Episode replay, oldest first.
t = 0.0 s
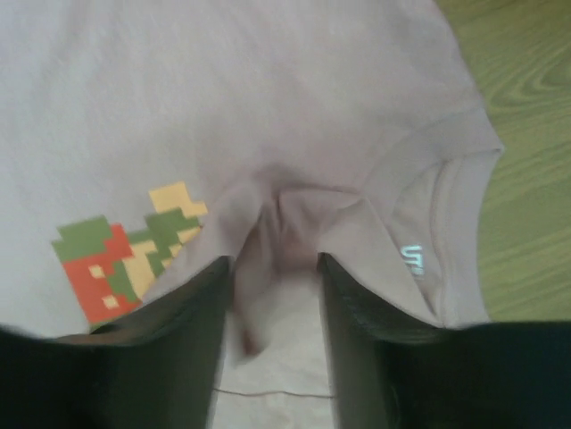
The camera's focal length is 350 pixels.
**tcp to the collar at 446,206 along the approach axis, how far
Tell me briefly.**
55 mm in the pointing direction.

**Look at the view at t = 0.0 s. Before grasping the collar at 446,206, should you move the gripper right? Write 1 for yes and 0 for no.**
1

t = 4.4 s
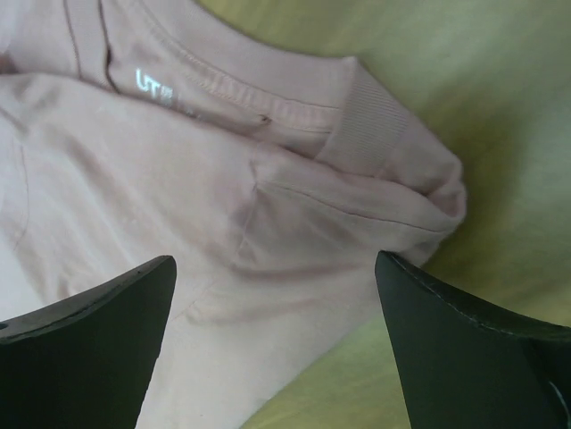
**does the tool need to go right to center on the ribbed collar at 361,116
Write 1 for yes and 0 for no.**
1

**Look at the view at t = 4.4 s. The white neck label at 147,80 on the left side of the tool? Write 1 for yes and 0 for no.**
1

